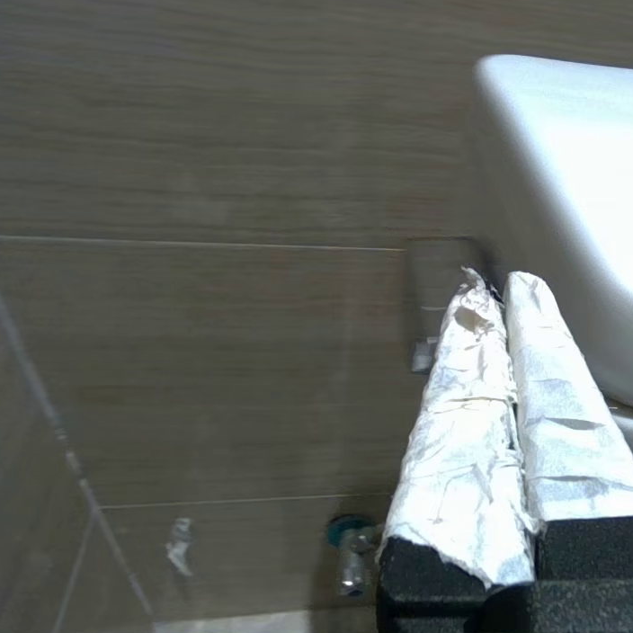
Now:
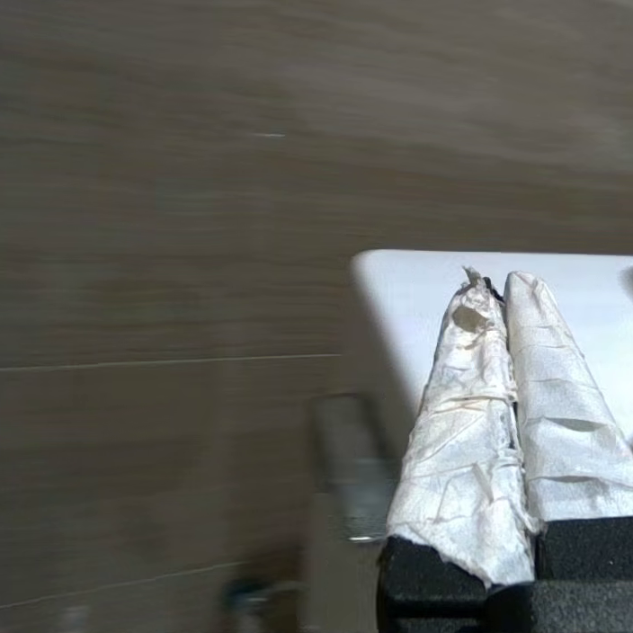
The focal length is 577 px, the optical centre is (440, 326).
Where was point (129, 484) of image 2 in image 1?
[228, 391]
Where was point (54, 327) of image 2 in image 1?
[135, 192]
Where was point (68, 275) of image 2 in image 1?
[145, 124]
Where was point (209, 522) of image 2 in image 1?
[312, 445]
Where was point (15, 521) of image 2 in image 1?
[118, 419]
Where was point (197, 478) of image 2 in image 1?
[298, 392]
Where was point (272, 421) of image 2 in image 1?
[381, 330]
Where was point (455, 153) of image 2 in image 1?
out of view
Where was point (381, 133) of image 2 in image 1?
out of view
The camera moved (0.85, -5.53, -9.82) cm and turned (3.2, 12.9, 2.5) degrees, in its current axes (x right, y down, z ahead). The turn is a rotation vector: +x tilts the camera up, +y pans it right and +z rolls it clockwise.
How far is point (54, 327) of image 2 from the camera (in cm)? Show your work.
Same point in image 1: (135, 192)
Lens distortion: small
Without the rotation = (135, 192) rotated by (-3.2, -12.9, -2.5) degrees = (-58, 225)
Shift in x = -58 - 54 = -112 px
Pixels from centre = -58 - 440 = -498 px
Depth = (focal length * move right - pixels from centre * move ahead) / shift = (577 * 0.85 - (-498) * (-9.82)) / (-112) = (490.45 - 4890.36) / (-112) = -4399.91 / (-112) = 39.3 cm
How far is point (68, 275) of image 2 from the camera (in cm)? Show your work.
Same point in image 1: (145, 124)
Lens distortion: small
Without the rotation = (145, 124) rotated by (-3.2, -12.9, -2.5) degrees = (-45, 148)
Shift in y = 148 - 275 = -127 px
Pixels from centre = 148 - 326 = -178 px
Depth = (focal length * move down - pixels from centre * move ahead) / shift = (577 * (-5.53) - (-178) * (-9.82)) / (-127) = (-3190.81 - 1747.96) / (-127) = -4938.77 / (-127) = 38.9 cm
